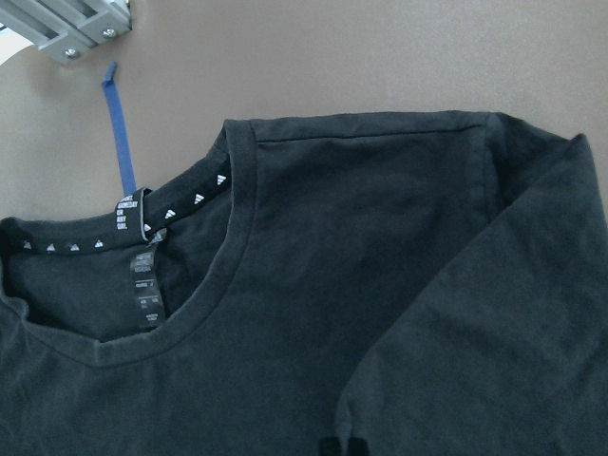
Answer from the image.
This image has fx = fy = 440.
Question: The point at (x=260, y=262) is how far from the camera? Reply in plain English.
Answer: About 0.248m.

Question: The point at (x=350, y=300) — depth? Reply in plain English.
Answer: Looks like 0.232m.

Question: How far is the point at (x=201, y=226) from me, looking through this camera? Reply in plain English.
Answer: It's roughly 0.262m from the lens.

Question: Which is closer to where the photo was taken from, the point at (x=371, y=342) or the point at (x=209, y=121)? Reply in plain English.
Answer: That's the point at (x=371, y=342).

